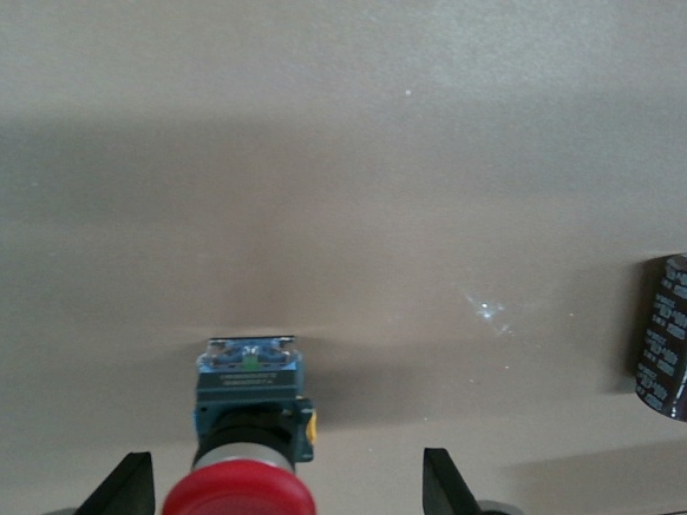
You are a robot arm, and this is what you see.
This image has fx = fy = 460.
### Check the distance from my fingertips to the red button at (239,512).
approx 1.8 inches

